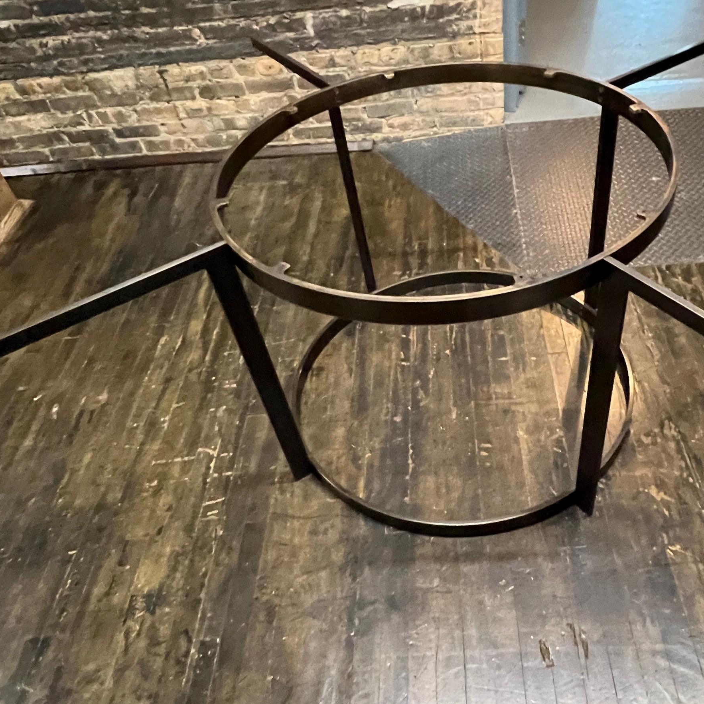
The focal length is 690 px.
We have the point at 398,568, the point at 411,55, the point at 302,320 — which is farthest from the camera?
the point at 411,55

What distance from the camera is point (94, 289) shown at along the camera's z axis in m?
2.51

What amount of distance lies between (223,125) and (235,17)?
47 cm

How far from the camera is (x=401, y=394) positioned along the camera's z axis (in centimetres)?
189

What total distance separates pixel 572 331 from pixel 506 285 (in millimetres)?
263

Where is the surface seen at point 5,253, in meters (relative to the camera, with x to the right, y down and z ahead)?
(-1.27, -0.37, 2.75)

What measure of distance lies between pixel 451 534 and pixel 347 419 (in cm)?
46

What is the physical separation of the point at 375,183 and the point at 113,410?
4.20ft

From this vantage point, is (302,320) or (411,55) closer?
(302,320)

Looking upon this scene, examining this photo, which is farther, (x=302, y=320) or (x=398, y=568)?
(x=302, y=320)

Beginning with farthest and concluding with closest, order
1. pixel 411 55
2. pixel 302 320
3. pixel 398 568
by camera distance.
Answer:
1. pixel 411 55
2. pixel 302 320
3. pixel 398 568

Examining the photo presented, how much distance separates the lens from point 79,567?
172 cm

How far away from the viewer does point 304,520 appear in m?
1.68

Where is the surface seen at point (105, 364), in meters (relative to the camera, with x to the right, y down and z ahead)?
(-0.73, 0.04, 2.19)

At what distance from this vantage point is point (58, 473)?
193 centimetres

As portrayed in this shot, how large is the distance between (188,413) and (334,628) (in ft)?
2.55

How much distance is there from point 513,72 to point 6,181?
236 centimetres

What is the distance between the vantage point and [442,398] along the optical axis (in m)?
1.85

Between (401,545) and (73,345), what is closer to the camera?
(401,545)

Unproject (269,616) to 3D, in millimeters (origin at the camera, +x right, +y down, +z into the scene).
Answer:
(-173, 578, 1530)

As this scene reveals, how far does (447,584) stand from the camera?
150 cm

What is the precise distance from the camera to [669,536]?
1469mm

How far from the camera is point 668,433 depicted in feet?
5.41
